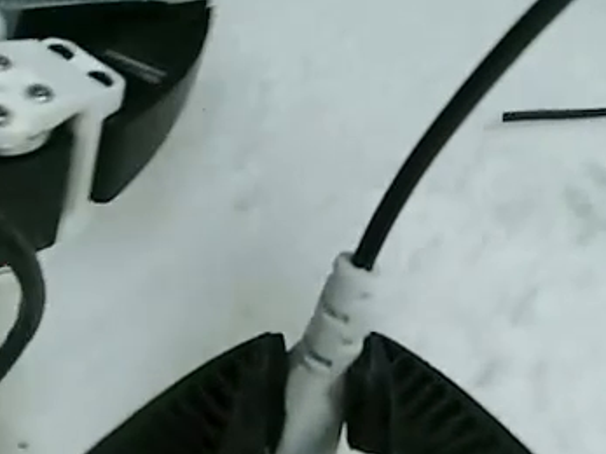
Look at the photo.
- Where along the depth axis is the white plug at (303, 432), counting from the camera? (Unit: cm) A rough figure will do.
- 13 cm
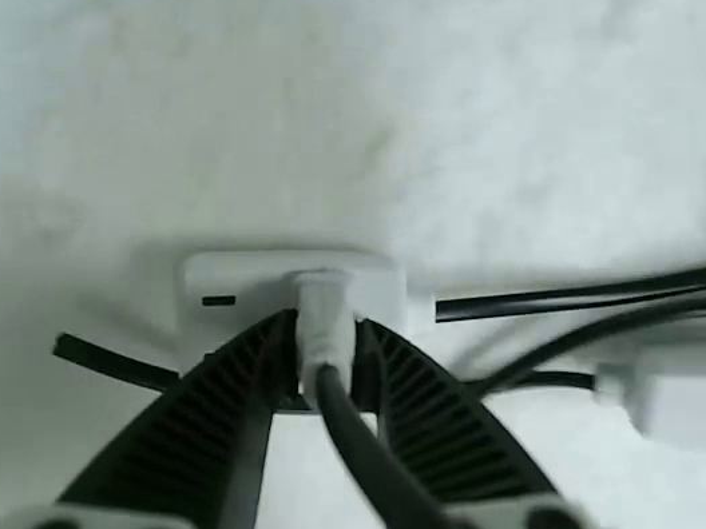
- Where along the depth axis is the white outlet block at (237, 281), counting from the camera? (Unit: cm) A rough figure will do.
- 15 cm
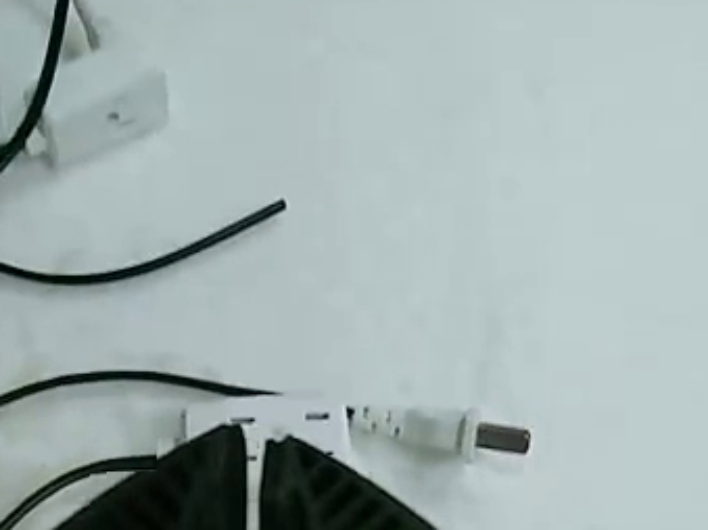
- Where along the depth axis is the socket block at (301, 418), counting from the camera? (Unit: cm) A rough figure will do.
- 29 cm
